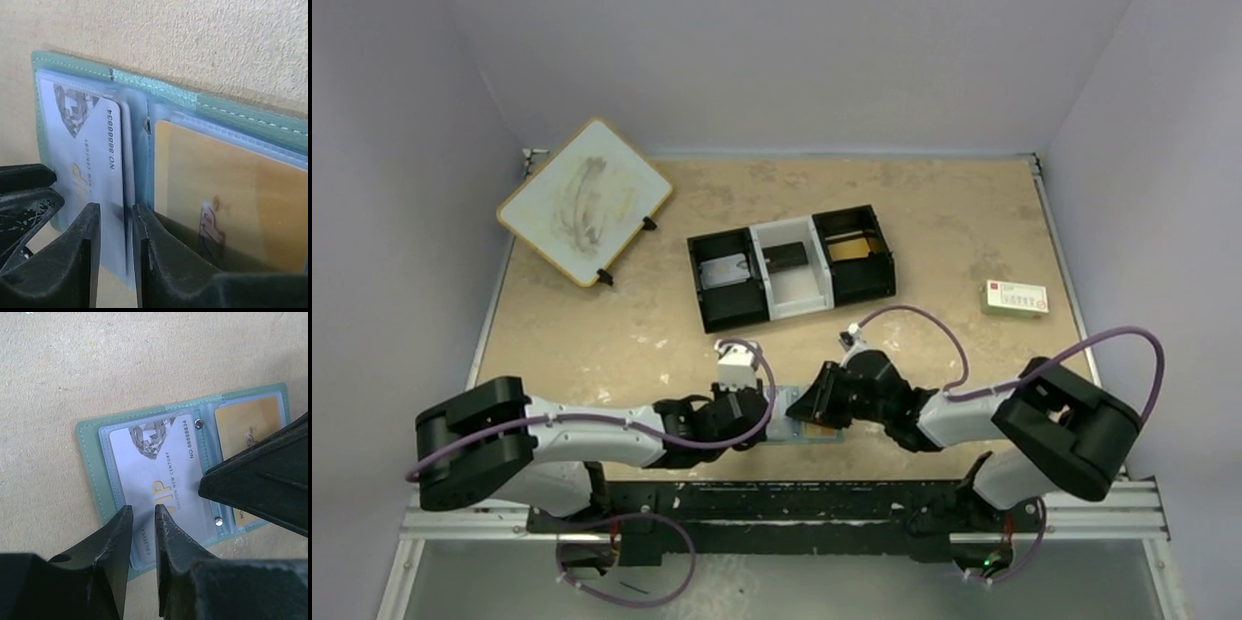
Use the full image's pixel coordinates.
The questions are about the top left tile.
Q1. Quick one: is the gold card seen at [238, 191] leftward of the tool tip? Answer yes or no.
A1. No.

